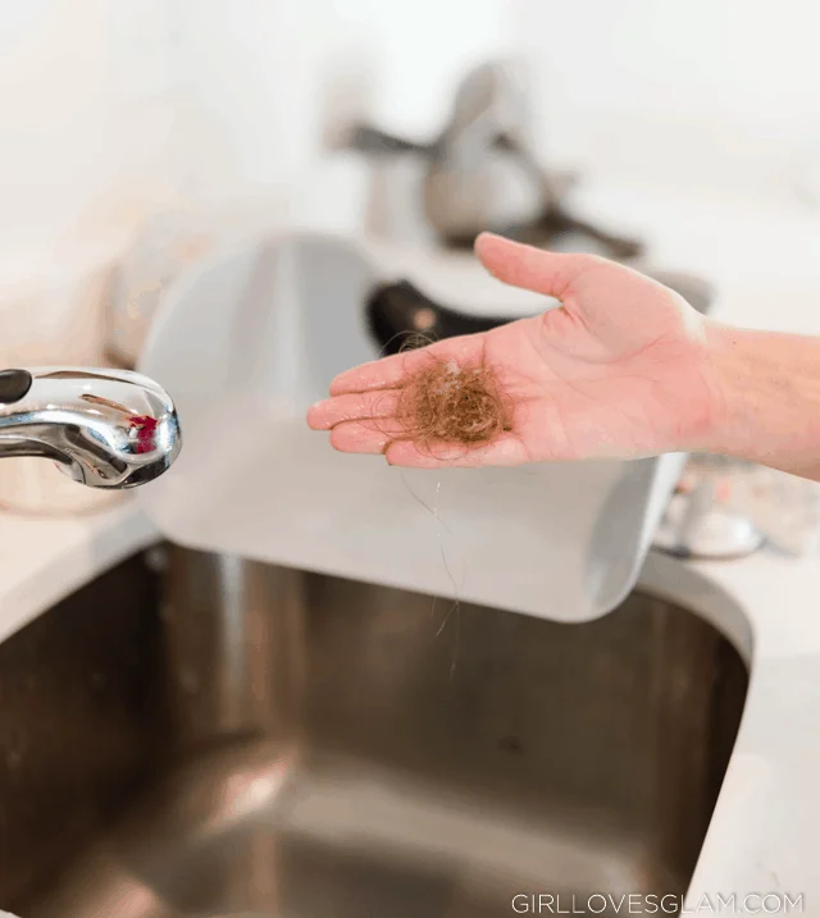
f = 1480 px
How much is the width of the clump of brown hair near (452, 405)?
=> ~1.9 inches
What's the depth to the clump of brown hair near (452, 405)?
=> ~25.4 inches
